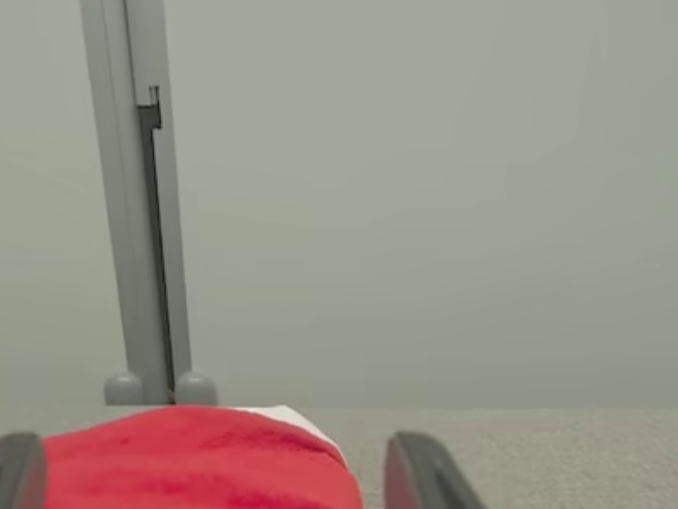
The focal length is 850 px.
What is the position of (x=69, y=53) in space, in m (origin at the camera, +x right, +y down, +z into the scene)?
(-0.225, -0.167, 0.708)

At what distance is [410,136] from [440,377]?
0.219 meters

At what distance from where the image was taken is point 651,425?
0.441 metres

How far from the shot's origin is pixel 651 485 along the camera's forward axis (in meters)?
0.374

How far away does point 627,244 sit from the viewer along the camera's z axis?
2.456 feet

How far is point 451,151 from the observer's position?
2.393ft

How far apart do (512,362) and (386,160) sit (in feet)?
0.703

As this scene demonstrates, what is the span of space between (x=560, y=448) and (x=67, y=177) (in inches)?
19.65

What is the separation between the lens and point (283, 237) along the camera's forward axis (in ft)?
2.455

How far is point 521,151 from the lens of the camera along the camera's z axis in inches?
28.66

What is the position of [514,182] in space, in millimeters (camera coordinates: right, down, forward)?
(139, -55, 735)

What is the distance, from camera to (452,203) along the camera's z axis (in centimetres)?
74.0

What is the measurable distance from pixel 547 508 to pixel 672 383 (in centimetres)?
47.7

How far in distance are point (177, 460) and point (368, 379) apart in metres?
0.502

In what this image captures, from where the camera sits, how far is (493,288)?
2.497 ft

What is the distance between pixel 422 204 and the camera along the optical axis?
2.429 ft

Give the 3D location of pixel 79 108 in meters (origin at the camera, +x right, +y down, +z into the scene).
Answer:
(-0.221, -0.125, 0.721)

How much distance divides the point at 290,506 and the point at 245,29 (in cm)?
50.7
